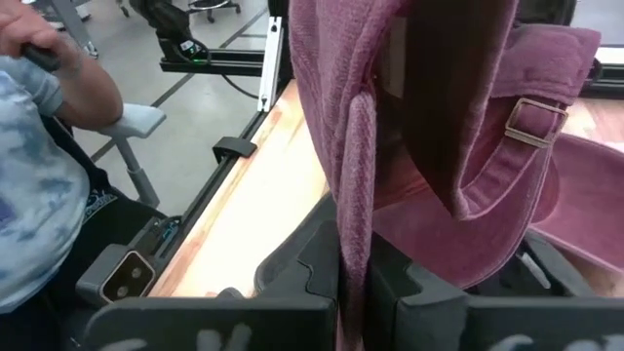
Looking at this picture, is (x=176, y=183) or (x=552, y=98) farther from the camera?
(x=176, y=183)

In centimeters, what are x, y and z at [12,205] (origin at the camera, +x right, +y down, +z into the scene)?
(-52.8, 4.9, 55.0)

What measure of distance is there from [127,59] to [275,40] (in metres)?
2.926

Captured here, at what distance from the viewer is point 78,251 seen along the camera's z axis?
2.112ft

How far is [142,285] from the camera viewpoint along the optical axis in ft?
0.934

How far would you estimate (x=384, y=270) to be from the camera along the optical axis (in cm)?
6.9

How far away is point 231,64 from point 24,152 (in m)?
0.407

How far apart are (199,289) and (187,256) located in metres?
0.041

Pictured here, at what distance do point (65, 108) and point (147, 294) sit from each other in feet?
1.918

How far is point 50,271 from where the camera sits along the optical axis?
0.605 metres

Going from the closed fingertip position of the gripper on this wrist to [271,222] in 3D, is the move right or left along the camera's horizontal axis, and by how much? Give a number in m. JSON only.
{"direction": "left", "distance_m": 0.055}

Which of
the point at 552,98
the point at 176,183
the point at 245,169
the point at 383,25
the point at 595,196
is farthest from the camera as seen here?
the point at 176,183

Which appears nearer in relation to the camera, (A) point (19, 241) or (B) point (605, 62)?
(B) point (605, 62)

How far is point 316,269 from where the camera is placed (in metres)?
0.069

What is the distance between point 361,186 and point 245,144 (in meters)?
0.380

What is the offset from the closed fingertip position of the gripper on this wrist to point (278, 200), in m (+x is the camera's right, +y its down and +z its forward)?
(-0.050, 0.008, 0.260)

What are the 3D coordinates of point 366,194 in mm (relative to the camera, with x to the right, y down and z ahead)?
(13, 4, 75)

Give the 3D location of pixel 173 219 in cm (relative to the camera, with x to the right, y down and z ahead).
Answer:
(-15.4, 4.7, 34.7)

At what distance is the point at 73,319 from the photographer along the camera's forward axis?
656 millimetres

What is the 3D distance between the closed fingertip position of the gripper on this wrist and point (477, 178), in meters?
0.078

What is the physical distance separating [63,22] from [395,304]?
3676 millimetres

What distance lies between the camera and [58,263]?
24.20 inches

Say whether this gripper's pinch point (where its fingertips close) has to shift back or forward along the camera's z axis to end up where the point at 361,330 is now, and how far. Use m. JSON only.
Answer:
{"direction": "back", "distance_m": 0.028}

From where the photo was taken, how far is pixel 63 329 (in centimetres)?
64.5

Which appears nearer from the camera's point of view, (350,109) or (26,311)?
(350,109)

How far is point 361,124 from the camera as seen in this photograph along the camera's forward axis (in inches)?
2.79

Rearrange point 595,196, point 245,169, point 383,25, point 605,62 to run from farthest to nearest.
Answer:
1. point 605,62
2. point 245,169
3. point 595,196
4. point 383,25
